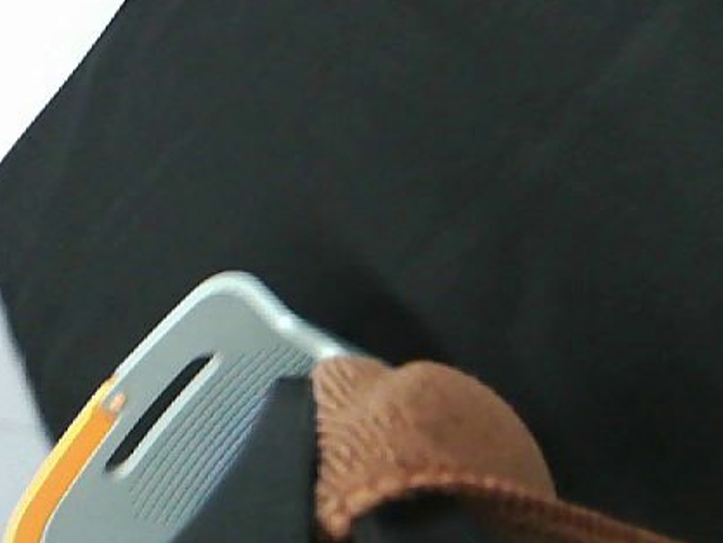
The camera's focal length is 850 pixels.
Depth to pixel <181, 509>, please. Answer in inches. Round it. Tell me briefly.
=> Looking through the camera, pixel <181, 509> is about 23 inches away.
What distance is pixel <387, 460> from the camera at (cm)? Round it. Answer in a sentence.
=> In this image, the depth of pixel <387, 460> is roughly 9 centimeters.
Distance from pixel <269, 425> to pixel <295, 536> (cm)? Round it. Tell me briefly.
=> As the crow flies, pixel <295, 536> to pixel <269, 425> is 2 centimeters.
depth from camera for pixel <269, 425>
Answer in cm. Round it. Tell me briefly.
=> Looking through the camera, pixel <269, 425> is about 10 centimeters away.
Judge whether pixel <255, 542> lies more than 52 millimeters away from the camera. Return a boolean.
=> True
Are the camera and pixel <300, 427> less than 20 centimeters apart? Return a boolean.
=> True
